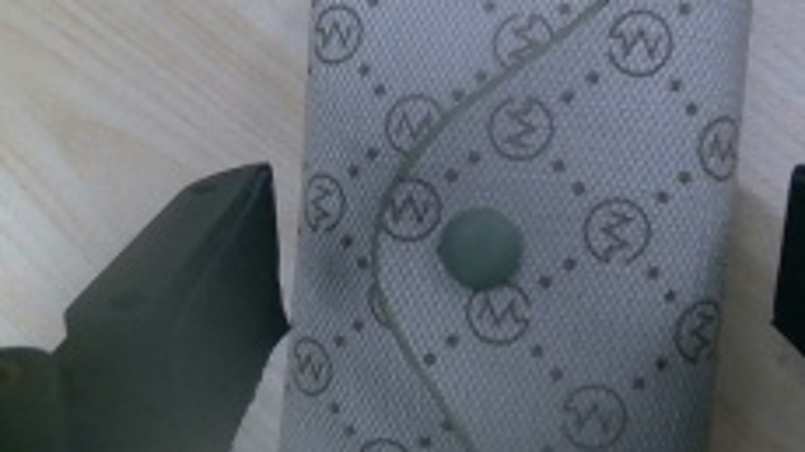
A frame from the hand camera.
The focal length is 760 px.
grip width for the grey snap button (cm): 1
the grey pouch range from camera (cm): 10
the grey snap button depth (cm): 10
